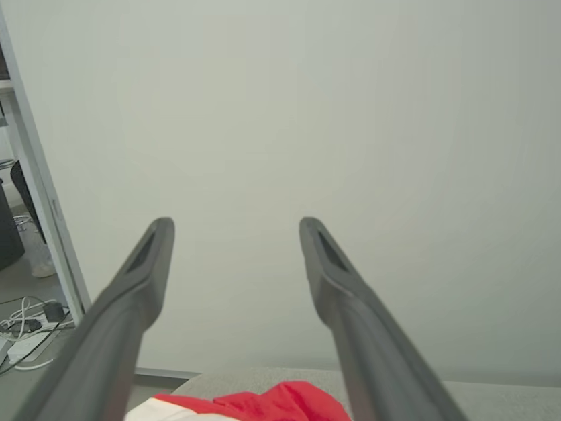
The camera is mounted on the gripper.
**How far does the spot at pixel (149, 362) lie from the point of view of this shot? Tell me briefly.**
Around 0.777 metres.

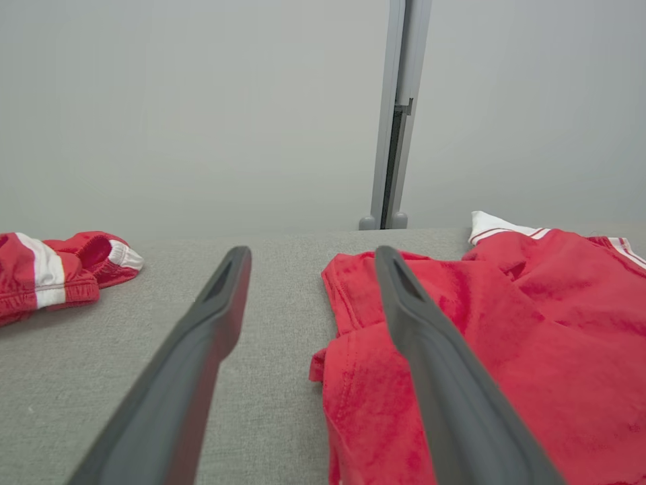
**How far does the spot at pixel (561, 373) lie from the point of view of this shot? Tell me briefly.**
Around 0.214 metres.

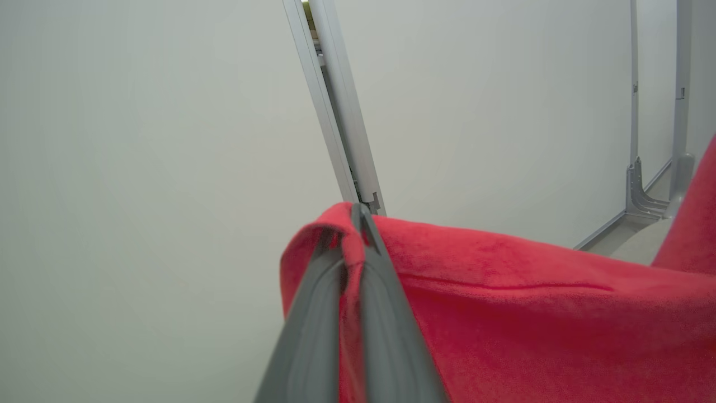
**How far does the spot at pixel (265, 322) lie from the point of view of this shot? Tell me briefly.**
Around 0.453 metres.

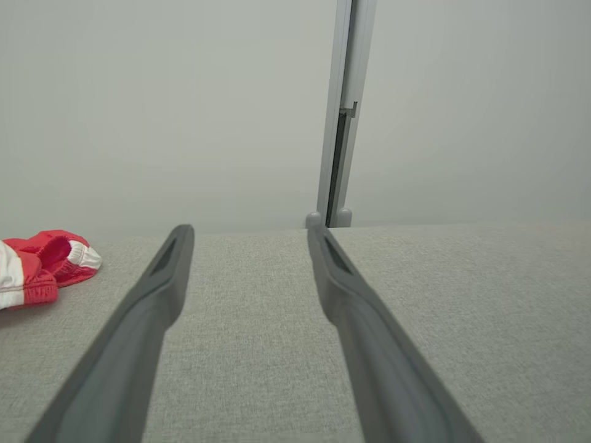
**How far does the spot at pixel (188, 92) lie from the point of view of this shot? Tell me briefly.**
Around 0.578 metres.

